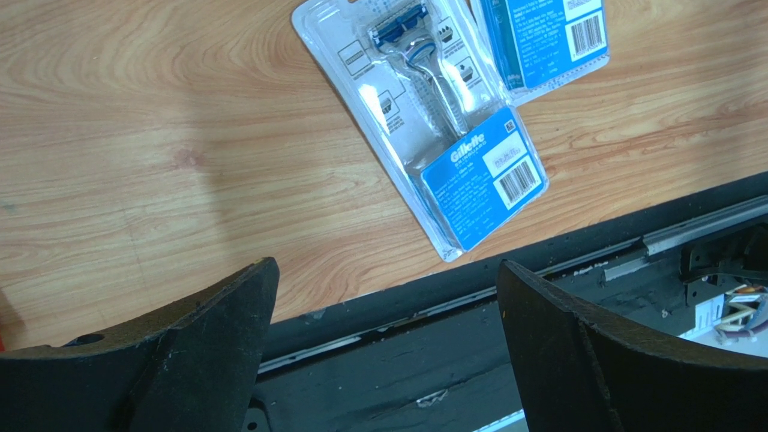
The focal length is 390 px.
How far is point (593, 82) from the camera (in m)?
0.305
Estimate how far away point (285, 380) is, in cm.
27.2
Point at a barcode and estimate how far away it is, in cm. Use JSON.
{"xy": [585, 39], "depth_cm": 27.2}
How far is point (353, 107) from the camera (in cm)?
24.2
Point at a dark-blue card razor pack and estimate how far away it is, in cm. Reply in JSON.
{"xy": [398, 50], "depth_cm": 23.3}
